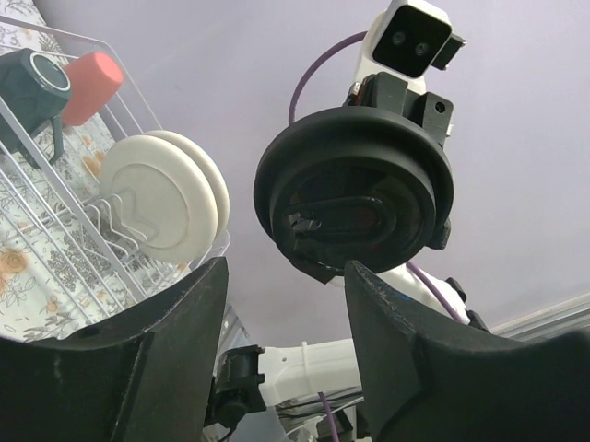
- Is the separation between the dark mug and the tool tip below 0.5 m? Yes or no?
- yes
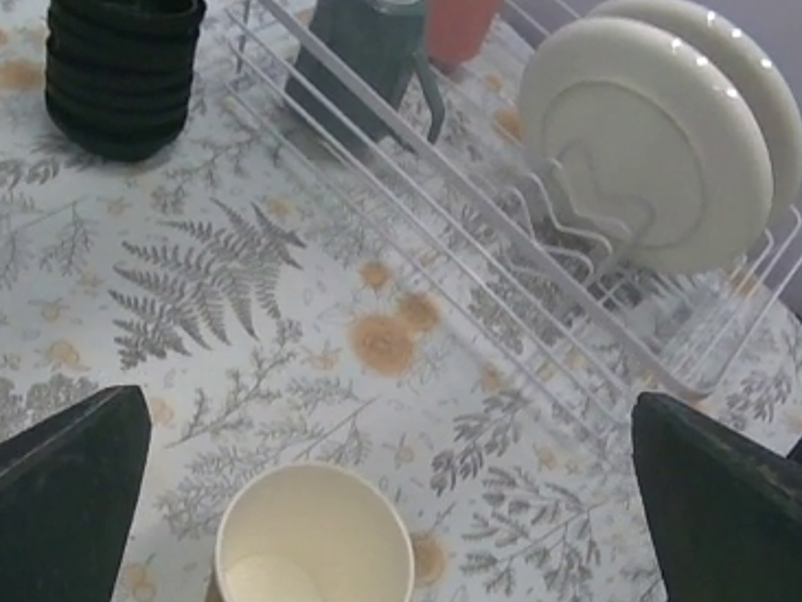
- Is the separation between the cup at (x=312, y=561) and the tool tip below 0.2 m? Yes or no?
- no
